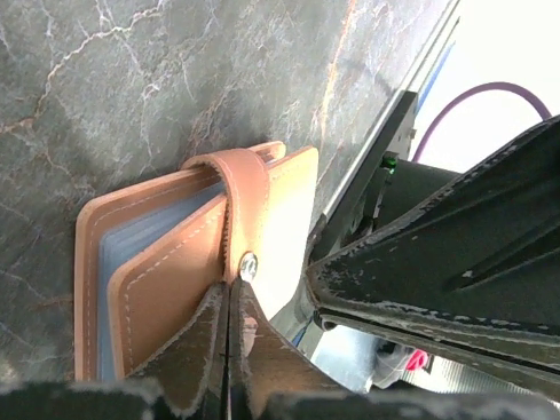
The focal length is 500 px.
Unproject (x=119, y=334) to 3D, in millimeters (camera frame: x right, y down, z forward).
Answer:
(-35, 27, 104)

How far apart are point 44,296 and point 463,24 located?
1.916 ft

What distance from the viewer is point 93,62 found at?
0.342 ft

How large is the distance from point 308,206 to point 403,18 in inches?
8.21

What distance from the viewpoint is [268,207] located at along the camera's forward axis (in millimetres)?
157

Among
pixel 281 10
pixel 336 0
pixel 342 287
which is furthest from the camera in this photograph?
pixel 336 0

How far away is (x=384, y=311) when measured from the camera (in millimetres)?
123

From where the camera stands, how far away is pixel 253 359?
84 mm

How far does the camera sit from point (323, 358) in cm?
39.4

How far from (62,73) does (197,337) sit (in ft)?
0.20

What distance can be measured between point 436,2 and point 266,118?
0.31 meters

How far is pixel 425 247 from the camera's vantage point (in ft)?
0.43

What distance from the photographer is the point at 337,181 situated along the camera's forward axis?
30.5 centimetres

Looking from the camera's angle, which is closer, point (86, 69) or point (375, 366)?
point (86, 69)

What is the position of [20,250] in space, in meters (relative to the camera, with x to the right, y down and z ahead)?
(-0.054, 0.008, 0.098)

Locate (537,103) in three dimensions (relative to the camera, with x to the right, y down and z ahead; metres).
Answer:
(0.290, -0.120, 0.590)

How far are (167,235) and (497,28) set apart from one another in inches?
21.98

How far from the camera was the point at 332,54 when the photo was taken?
23.7cm

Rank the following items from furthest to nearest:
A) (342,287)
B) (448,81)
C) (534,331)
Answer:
(448,81) → (342,287) → (534,331)

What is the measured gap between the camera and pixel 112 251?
111mm

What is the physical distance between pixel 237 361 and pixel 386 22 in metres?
0.27

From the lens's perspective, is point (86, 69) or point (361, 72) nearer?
point (86, 69)

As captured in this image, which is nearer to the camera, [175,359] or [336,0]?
[175,359]
